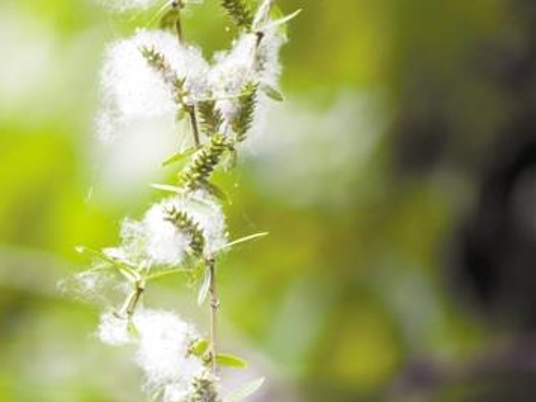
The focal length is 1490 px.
Width-wise, the fluffy white seed at pixel x=146, y=80 comes in at 3 centimeters.
From where the picture was taken, the fluffy white seed at pixel x=146, y=80 is about 40 centimeters away.
